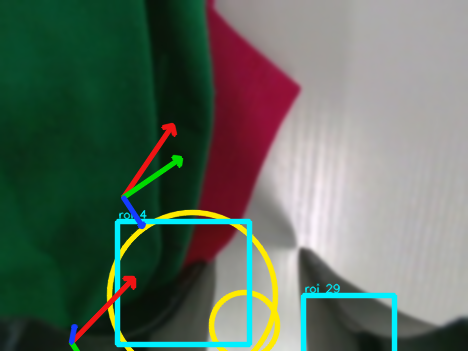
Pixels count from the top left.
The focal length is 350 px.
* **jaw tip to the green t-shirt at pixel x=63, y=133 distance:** 8 centimetres.
